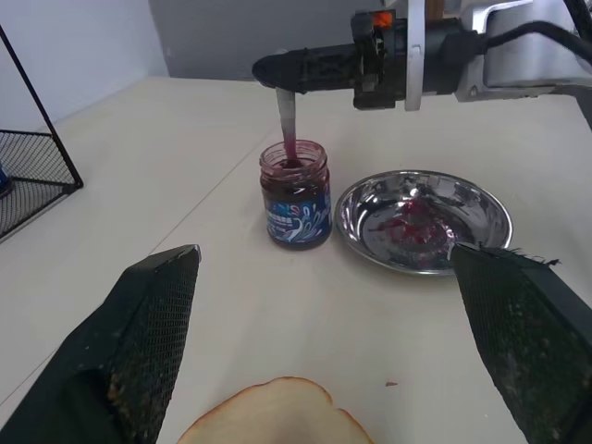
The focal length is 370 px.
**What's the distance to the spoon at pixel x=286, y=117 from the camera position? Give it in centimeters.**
27.4 cm.

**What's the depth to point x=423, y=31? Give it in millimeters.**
209 mm.

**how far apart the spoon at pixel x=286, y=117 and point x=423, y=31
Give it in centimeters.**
10.9 cm.

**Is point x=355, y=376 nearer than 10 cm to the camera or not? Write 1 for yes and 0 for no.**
0

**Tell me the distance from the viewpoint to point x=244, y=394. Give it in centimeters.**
21.2 cm.

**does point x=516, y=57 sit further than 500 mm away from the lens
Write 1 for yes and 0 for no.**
0

